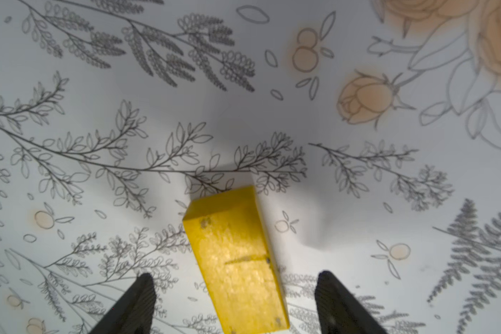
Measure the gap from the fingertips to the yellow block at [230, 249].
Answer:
Around 0.6 in
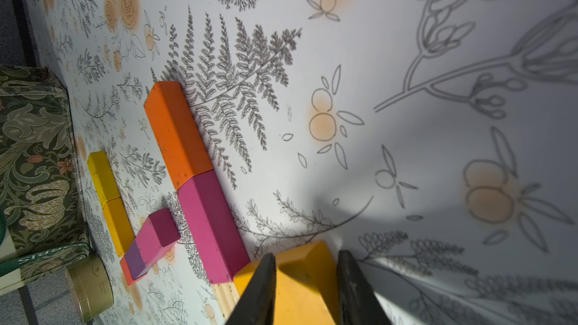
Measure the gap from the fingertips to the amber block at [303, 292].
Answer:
Around 0.4 in
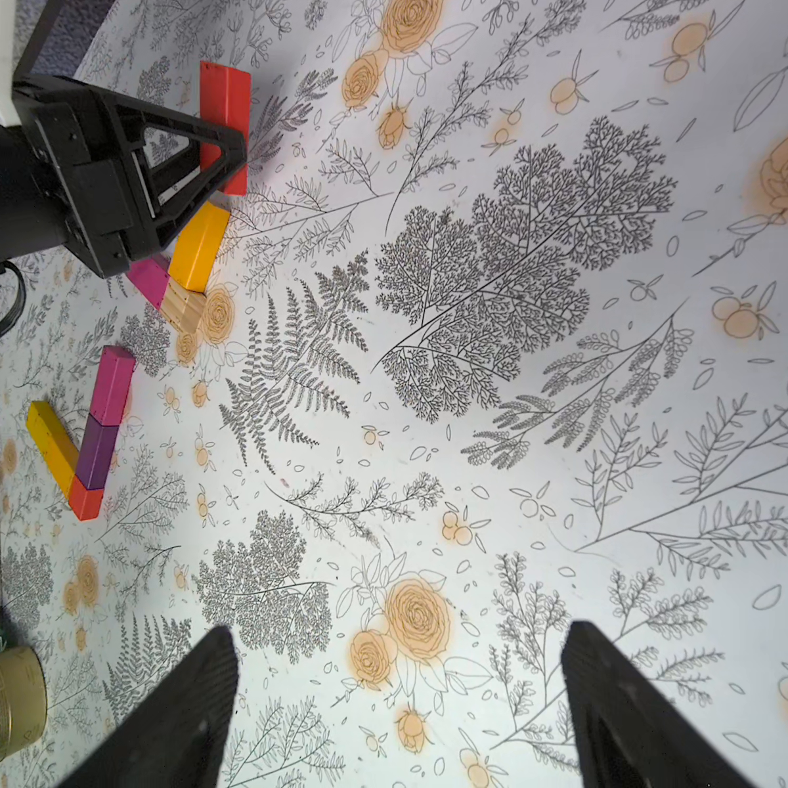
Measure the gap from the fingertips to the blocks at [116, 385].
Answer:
Around 15.0 in
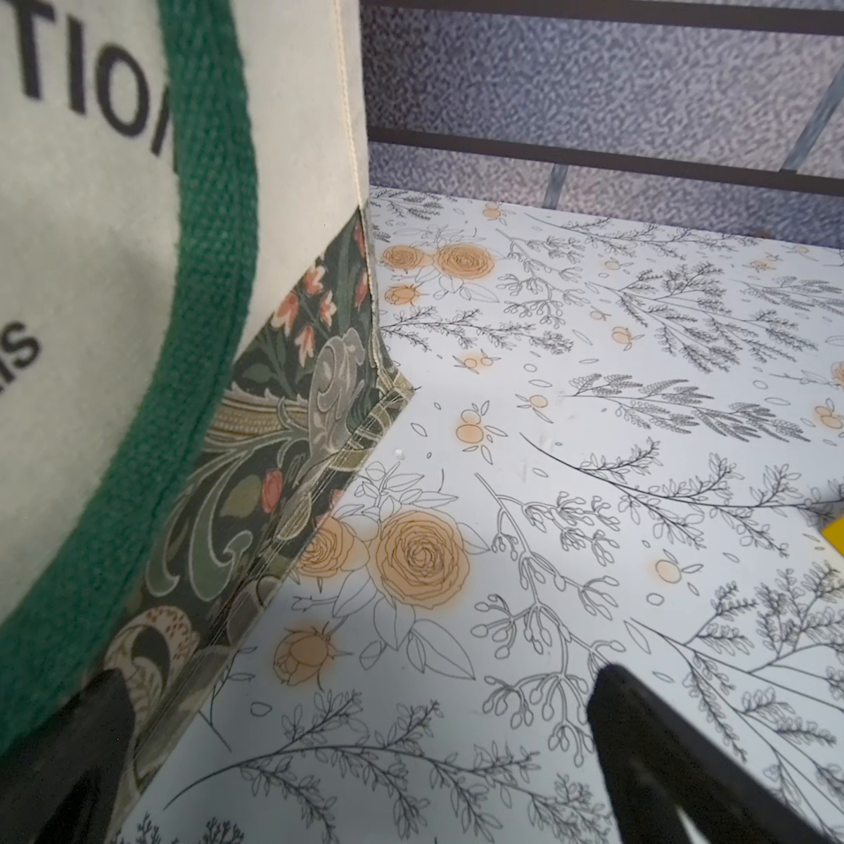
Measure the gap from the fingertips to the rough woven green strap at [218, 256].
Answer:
Around 3.4 in
